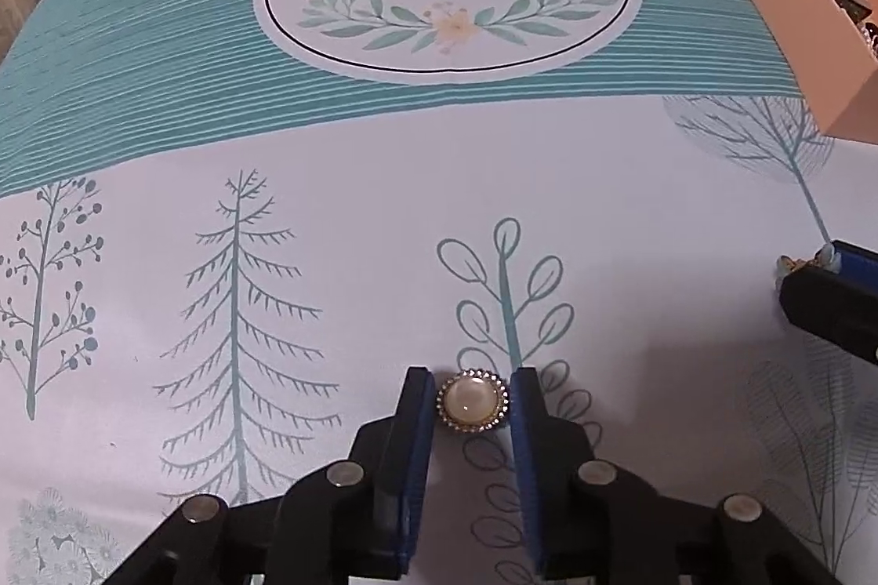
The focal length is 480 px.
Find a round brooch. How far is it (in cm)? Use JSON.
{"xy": [473, 401], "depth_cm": 12.5}
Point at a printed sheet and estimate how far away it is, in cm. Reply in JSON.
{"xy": [330, 244], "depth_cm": 14.7}
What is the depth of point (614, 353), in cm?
13.5
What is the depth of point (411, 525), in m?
0.075
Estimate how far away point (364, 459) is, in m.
0.088
